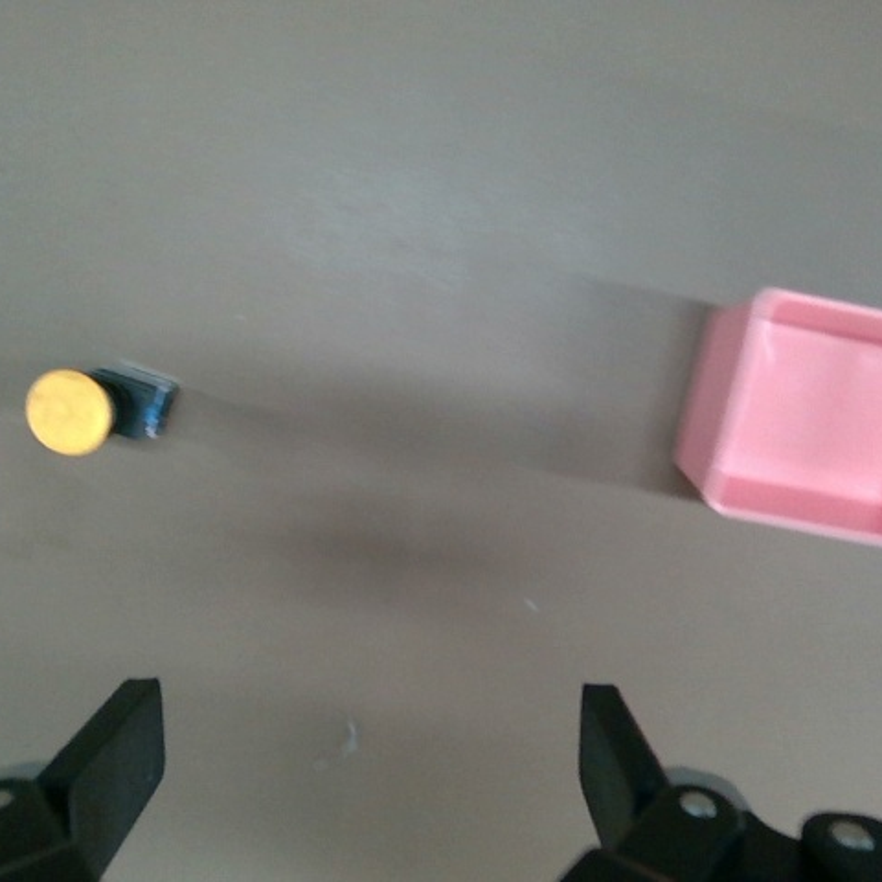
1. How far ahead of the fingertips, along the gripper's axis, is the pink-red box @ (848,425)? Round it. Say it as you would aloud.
Twenty-five centimetres.
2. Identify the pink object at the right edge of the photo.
It is an open plastic box or bin.
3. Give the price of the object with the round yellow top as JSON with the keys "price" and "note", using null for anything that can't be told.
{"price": null, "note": "The price can't be told from the photo."}
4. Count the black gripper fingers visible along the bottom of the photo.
There are two black gripper fingers.
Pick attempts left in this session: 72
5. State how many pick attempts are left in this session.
72 pick attempts
